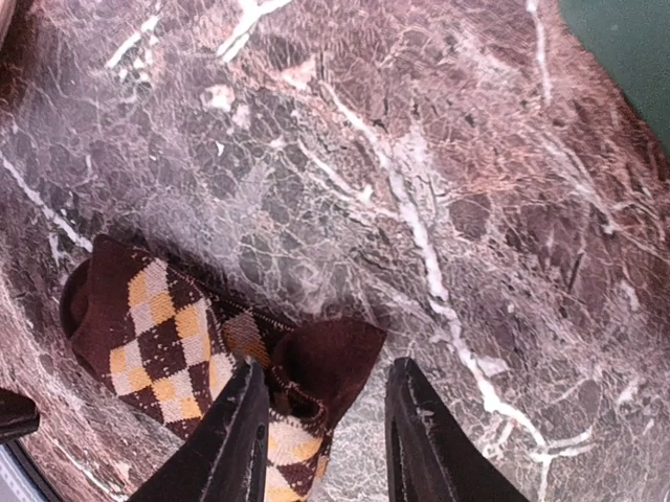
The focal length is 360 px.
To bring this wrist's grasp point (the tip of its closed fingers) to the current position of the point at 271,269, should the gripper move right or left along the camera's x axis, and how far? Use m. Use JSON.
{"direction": "left", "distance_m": 0.022}

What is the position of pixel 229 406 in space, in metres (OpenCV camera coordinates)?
(-0.017, 0.028, 0.059)

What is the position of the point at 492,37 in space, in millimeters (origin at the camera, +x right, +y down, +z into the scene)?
(66, -84, 113)

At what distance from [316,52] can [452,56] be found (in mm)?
53

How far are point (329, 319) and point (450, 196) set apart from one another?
6.5 centimetres

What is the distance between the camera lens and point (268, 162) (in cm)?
13.6

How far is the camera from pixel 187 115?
0.141 meters

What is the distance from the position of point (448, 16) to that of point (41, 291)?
0.260 m

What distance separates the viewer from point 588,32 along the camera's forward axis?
92 mm

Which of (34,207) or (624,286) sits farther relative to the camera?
(34,207)

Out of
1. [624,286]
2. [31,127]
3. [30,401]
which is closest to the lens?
[624,286]

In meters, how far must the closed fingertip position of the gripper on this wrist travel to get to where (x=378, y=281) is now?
0.058

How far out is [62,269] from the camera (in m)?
0.167

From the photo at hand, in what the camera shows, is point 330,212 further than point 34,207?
No

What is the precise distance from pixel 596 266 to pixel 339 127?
115 mm

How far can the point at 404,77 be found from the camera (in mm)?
122

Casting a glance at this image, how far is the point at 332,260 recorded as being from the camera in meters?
0.135

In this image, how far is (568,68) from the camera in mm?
107

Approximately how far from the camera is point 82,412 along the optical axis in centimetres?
17.8

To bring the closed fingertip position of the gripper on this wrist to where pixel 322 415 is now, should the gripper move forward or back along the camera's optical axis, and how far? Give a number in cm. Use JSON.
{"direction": "forward", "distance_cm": 2.4}

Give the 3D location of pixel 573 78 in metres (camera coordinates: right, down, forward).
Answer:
(0.099, -0.069, 0.107)

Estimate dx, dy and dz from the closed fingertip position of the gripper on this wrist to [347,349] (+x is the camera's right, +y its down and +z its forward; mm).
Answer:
(7, 4, 41)

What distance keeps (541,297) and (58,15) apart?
1.034 ft

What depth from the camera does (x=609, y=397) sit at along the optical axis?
11.5 cm

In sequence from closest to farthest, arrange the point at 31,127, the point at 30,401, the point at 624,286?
the point at 624,286 < the point at 30,401 < the point at 31,127

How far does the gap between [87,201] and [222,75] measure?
9.6cm
